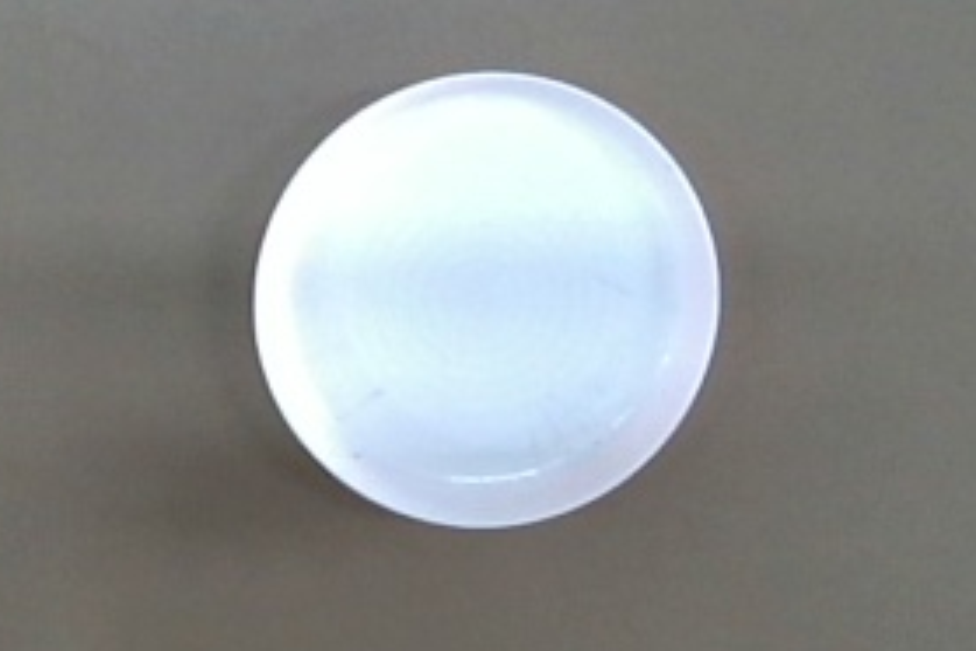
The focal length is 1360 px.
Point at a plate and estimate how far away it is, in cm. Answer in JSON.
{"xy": [488, 260], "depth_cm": 55.5}
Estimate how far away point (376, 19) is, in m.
0.540
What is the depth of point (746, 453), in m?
0.570
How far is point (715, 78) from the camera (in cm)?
54.2
